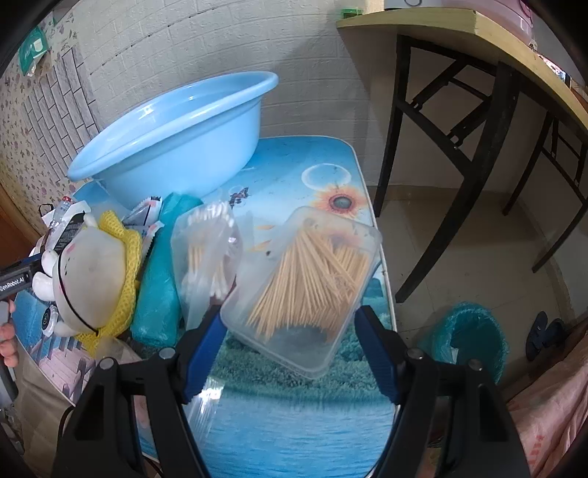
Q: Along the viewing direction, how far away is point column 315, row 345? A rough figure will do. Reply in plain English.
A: Point column 315, row 345 sits 11 cm from the camera.
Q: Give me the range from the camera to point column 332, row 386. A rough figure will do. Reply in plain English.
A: From the viewpoint of this photo, point column 332, row 386 is 10 cm away.
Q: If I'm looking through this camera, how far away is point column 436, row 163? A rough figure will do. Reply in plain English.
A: Point column 436, row 163 lies at roughly 77 cm from the camera.
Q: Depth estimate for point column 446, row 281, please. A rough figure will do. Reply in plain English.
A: Seen from the camera, point column 446, row 281 lies at a depth of 70 cm.
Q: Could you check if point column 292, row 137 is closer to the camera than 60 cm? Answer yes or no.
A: yes
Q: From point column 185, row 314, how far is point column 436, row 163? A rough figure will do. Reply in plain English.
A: The real-world distance between point column 185, row 314 and point column 436, row 163 is approximately 102 cm.
